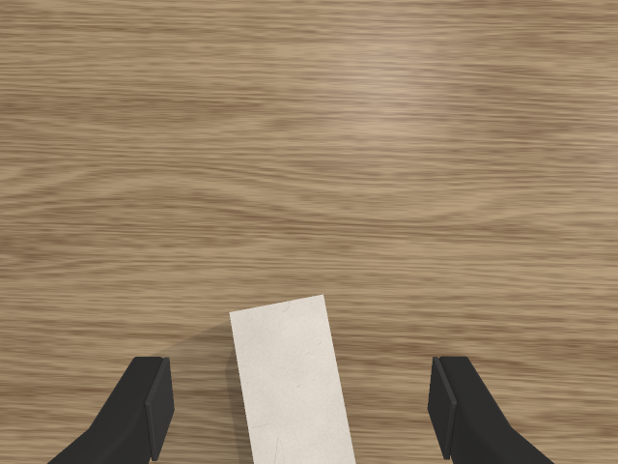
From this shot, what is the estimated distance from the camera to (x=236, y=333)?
0.725 feet

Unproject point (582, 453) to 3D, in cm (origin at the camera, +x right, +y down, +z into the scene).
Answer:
(13.2, 10.7, 25.5)

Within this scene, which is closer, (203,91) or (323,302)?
(323,302)

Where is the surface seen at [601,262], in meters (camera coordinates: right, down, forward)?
(0.149, 0.015, 0.269)

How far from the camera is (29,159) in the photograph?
28.5 centimetres

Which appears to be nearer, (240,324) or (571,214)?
(240,324)

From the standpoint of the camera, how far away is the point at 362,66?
28.8 cm

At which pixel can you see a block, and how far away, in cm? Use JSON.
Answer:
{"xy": [292, 384], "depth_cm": 21.7}

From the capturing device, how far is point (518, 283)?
26.8 centimetres

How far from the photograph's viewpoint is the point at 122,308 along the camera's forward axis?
0.27 metres

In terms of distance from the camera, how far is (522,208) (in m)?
0.27

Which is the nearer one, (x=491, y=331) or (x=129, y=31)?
(x=491, y=331)

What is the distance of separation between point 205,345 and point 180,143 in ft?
0.35

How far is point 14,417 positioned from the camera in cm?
26.4

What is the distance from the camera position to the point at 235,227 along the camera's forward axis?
0.28 meters

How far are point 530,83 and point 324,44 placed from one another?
113 mm

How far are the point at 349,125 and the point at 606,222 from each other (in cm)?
14.2

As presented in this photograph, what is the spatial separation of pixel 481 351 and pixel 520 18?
7.13 inches
